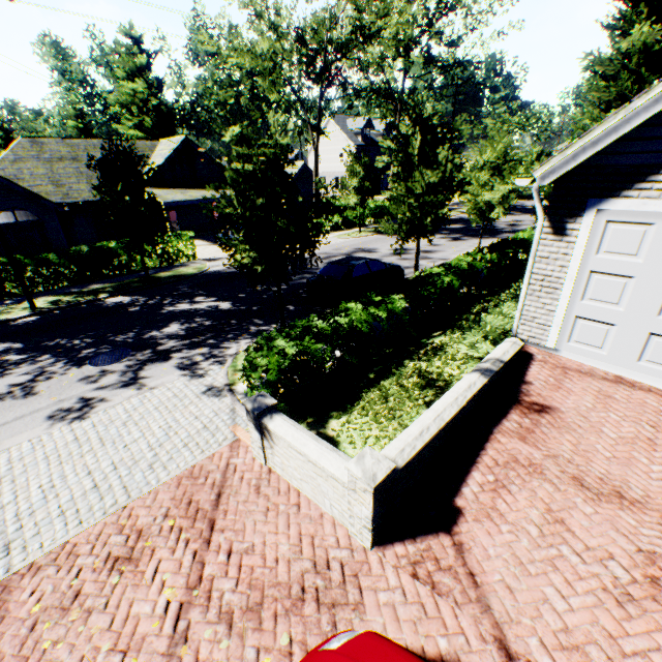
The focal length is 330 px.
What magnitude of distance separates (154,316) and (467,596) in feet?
43.8

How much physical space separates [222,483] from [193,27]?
93.4 m

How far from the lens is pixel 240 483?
5.83 metres

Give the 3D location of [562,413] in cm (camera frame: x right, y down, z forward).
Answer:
(417, 148, 597)

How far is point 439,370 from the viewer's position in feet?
25.8

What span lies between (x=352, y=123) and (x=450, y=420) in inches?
2129

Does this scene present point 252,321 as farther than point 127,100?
No

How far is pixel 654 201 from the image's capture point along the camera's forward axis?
532cm

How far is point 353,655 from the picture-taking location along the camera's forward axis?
103 inches

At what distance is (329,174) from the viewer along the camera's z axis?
172 feet

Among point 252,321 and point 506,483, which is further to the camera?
point 252,321

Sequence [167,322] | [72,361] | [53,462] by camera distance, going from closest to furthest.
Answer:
[53,462], [72,361], [167,322]

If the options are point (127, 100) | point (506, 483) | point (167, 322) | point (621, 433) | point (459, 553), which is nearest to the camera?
point (459, 553)

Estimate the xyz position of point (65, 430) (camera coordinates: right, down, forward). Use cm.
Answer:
(-593, 223, 740)

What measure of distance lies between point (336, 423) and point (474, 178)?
17.4 m

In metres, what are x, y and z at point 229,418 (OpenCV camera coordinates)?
(-2.34, 2.01, 7.61)

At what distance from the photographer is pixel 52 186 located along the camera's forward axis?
2355cm

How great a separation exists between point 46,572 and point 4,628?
26.8 inches

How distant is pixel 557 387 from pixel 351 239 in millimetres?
21430

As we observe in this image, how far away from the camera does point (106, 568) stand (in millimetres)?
4668

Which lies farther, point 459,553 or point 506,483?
point 506,483

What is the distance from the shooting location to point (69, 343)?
11.3 metres

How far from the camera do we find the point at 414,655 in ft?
8.30
